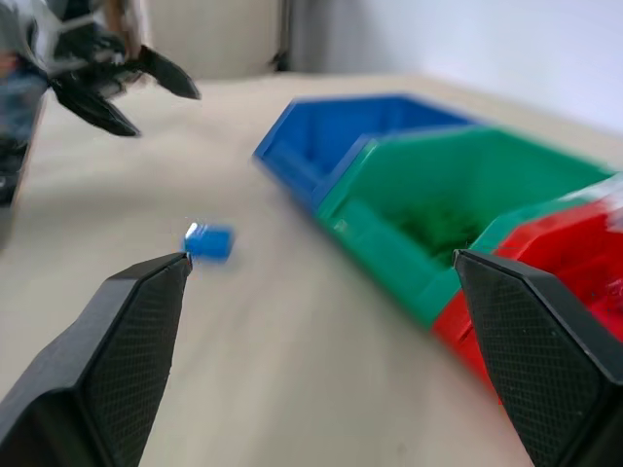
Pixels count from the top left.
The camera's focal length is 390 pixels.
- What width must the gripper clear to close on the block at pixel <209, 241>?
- approx. 3.3 cm
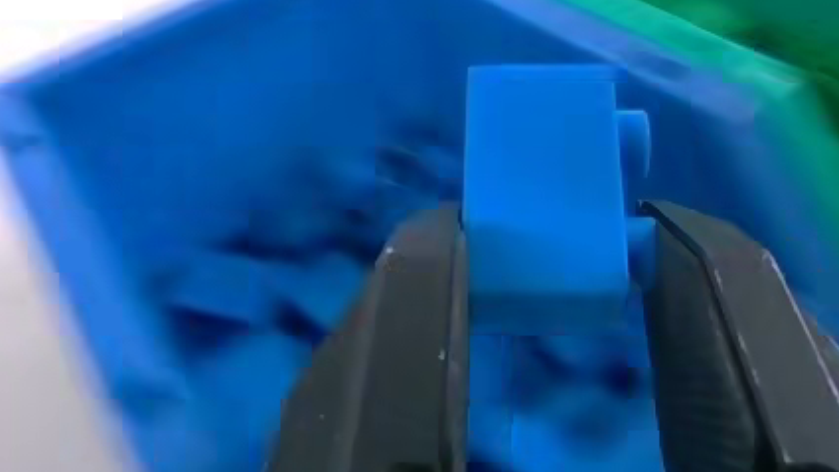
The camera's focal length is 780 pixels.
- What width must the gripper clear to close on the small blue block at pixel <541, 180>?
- approx. 1.9 cm
